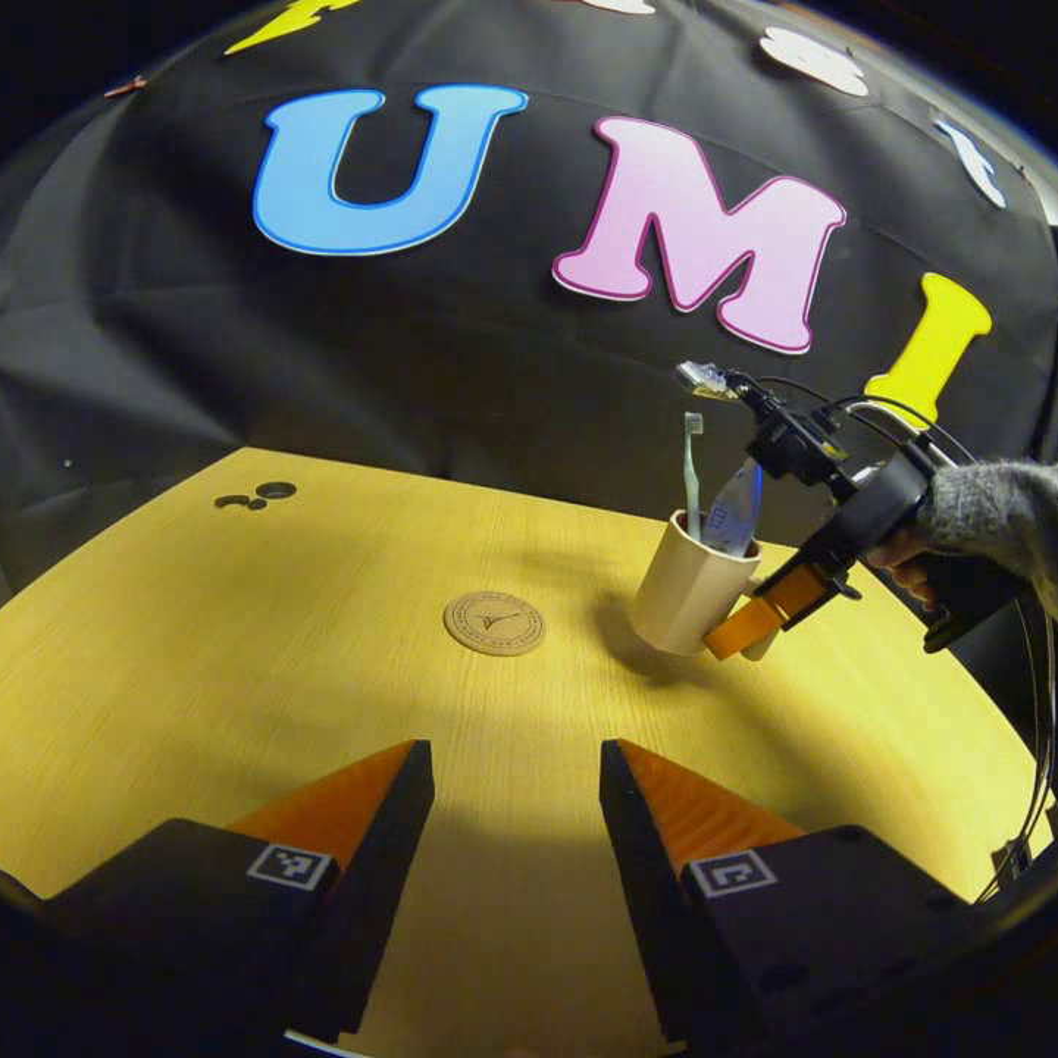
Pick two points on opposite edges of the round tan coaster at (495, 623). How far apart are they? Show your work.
True size ≈ 9.2 cm
Edge pixels: (444, 623), (545, 623)
Apparent size = 545 - 444 = 101 px
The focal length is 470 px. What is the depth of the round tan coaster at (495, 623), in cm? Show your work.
Depth = focal length * true size / apparent size = 470 * 9.2 / 101 = 42.8 cm
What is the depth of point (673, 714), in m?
0.340
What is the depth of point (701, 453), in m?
0.635
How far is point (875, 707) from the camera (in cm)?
37.7
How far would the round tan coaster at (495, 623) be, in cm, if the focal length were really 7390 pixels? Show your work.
Depth = focal length * true size / apparent size = 7390 * 9.2 / 101 = 673.1 cm
